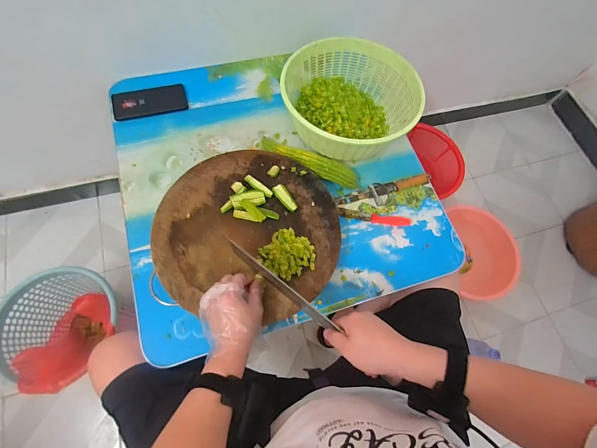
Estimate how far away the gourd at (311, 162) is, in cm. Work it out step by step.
Edges: (260, 141), (358, 181)
Physical size ≈ 23.6 cm
Apparent size = √((358 - 260)² + (181 - 141)²) = 106 px
Focal length ≈ 300 px
Depth = focal length × physical size / apparent size = 300 × 23.6 / 106 = 66.8 cm
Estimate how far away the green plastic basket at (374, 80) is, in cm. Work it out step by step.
Edges: (282, 99), (425, 99)
Physical size ≈ 32.4 cm
Apparent size = 425 - 282 = 143 px
Depth = focal length × physical size / apparent size = 300 × 32.4 / 143 = 68.0 cm
